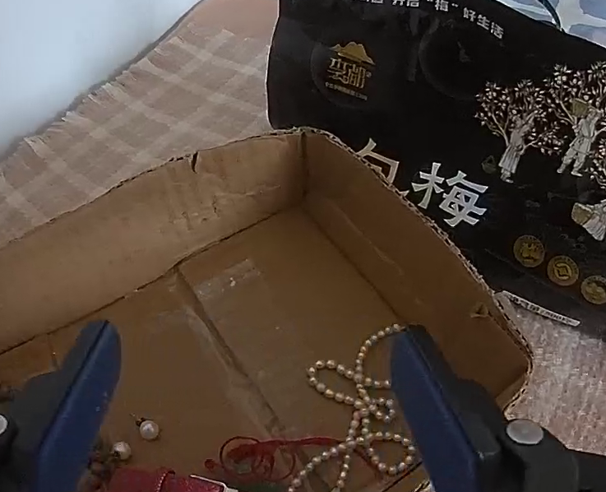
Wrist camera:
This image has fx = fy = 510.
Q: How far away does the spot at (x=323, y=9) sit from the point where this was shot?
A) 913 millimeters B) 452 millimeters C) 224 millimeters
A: C
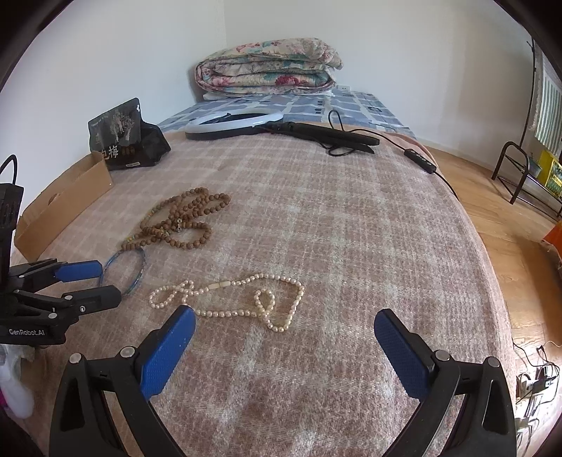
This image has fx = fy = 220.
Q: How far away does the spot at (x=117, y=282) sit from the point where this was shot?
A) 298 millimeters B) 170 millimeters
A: B
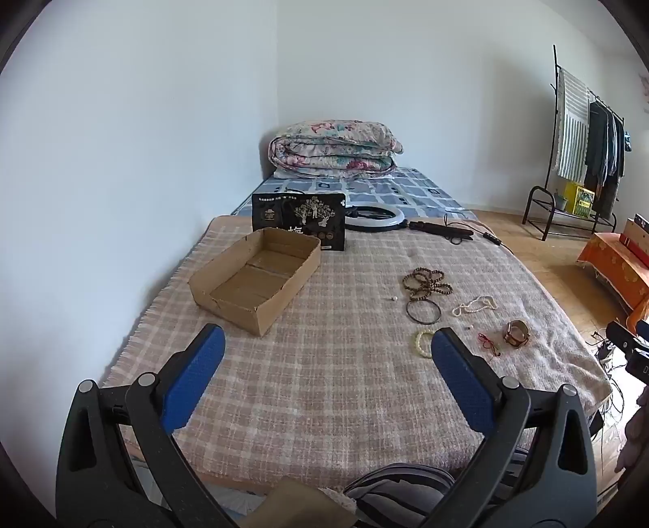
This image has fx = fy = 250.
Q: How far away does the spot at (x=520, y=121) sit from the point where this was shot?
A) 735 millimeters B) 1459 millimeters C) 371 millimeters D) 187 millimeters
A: B
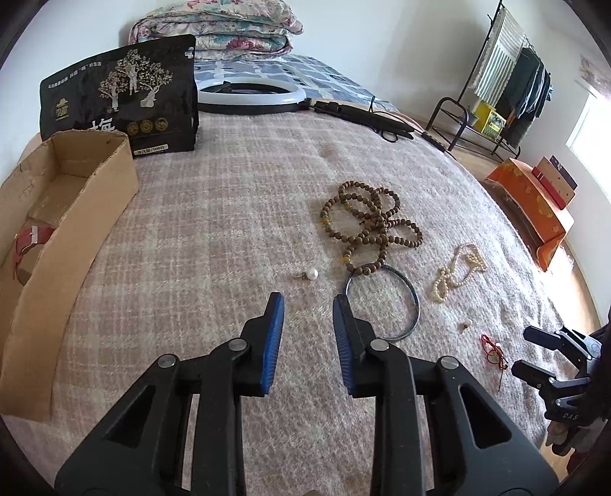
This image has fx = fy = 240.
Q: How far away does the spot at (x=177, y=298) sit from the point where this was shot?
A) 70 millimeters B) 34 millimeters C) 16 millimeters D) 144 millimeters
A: D
